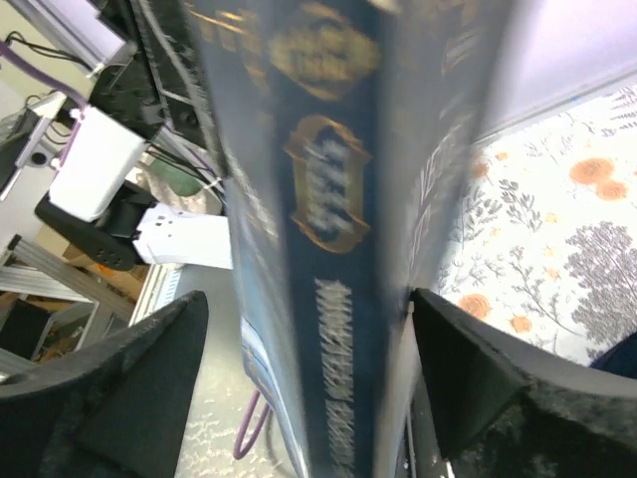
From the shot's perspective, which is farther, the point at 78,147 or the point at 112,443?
the point at 78,147

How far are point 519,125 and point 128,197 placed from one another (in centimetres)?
54.2

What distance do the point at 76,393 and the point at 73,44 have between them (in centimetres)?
71.9

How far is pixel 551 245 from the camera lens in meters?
0.485

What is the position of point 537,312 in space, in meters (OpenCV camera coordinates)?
(0.228, 0.076, 0.448)

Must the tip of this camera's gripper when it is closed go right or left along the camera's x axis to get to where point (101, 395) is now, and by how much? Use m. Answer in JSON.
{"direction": "left", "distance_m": 0.033}

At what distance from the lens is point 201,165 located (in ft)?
2.493

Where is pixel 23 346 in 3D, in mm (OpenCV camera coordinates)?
(-1202, 436, 1712)

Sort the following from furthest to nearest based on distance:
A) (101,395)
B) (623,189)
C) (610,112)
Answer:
1. (610,112)
2. (623,189)
3. (101,395)

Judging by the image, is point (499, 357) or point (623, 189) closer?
point (499, 357)

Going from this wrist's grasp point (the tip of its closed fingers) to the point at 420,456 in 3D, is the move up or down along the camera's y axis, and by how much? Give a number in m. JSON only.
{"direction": "down", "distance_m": 0.198}

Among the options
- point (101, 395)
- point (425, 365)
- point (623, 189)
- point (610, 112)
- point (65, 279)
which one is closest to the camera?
point (101, 395)

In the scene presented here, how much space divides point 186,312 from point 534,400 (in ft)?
0.290

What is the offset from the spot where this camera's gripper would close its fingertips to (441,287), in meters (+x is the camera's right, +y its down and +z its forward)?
(0.154, 0.039, 0.380)

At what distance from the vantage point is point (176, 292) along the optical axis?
2.818 feet

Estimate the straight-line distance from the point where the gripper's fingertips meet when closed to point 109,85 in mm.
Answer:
262

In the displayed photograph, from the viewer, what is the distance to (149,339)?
0.316 feet

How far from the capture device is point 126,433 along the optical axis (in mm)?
79

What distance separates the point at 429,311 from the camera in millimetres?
121

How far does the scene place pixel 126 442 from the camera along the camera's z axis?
0.259 feet

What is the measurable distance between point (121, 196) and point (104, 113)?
0.193 metres

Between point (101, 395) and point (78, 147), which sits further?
point (78, 147)

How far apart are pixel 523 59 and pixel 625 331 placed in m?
0.420

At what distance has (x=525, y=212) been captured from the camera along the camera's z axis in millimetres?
529

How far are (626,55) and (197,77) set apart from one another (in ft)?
2.265

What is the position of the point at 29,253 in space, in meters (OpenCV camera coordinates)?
(-0.922, 0.046, 1.346)

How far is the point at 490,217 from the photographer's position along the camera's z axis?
55.3 centimetres
